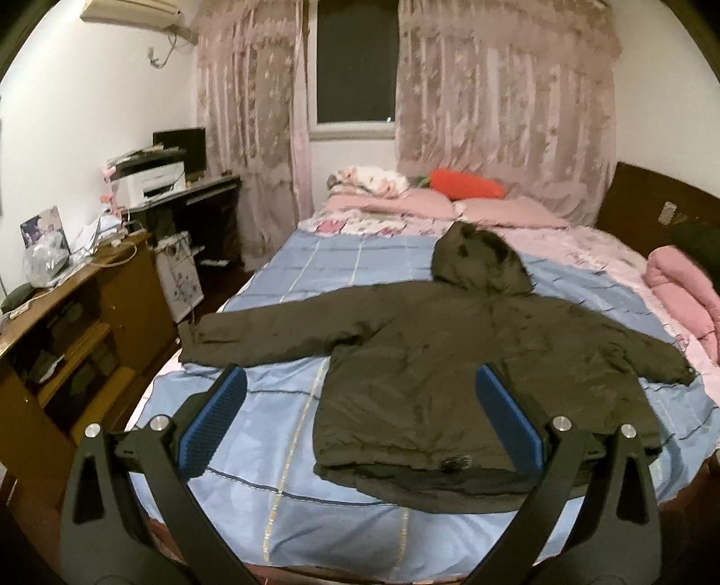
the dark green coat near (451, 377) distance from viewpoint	41 cm.
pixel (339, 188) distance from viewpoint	143 cm.
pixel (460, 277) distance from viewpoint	67 cm.
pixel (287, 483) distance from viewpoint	27 cm.
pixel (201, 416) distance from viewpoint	7 cm.
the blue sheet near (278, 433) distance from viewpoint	34 cm.
